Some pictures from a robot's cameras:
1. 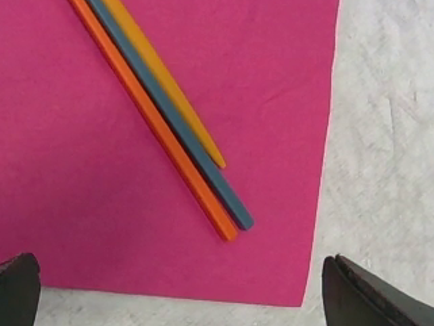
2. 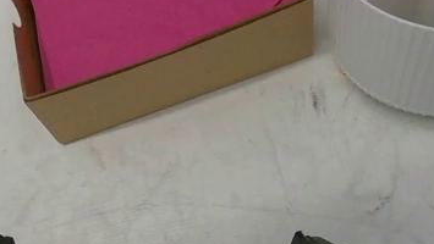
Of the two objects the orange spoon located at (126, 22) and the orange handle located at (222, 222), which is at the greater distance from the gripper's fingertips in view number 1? orange spoon
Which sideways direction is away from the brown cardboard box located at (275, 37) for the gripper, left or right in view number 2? left
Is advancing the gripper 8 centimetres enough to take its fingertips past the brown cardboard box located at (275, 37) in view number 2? no
